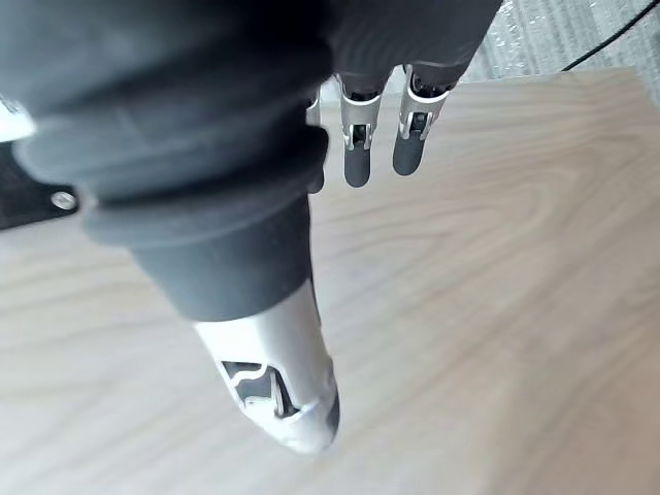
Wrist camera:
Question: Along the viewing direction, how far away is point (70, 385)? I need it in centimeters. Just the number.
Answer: 14.5

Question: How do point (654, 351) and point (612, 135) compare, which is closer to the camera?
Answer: point (654, 351)

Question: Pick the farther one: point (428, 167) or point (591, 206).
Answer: point (591, 206)

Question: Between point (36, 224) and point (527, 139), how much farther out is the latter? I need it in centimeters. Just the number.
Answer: 19.2

